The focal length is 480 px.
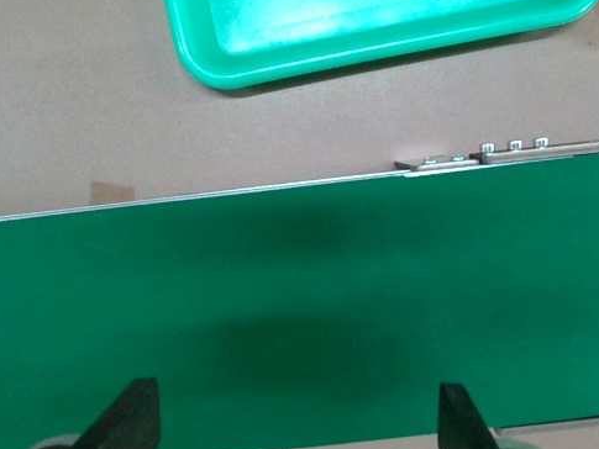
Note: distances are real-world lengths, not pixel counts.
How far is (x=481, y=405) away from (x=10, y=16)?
368 mm

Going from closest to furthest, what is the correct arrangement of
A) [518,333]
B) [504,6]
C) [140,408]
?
[140,408] → [518,333] → [504,6]

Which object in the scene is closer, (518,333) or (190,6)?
(518,333)

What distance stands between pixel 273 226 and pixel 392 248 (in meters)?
0.063

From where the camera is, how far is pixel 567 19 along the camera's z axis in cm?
26.2

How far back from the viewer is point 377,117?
0.304 metres

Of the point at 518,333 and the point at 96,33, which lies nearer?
the point at 518,333

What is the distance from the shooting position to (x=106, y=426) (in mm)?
125

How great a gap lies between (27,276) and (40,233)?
0.025m

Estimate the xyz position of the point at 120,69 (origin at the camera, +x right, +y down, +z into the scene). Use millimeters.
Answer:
(-113, -99, 310)

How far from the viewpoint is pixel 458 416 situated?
12.3 cm

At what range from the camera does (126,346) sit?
0.878 feet

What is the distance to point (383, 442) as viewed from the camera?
348 mm

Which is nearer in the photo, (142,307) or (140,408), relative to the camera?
(140,408)

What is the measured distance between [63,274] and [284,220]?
4.80 inches

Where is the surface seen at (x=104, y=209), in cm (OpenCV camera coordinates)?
(-10.0, -0.8, 25.4)

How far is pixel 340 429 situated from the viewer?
26.8cm

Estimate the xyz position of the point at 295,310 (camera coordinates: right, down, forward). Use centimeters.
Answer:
(-0.2, 4.6, 25.8)

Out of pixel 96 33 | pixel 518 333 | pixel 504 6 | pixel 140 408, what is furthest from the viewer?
pixel 96 33

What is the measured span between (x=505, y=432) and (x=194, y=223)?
210 mm

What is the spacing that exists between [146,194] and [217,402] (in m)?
0.143

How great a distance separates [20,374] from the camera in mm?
276

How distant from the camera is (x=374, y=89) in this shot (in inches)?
11.83
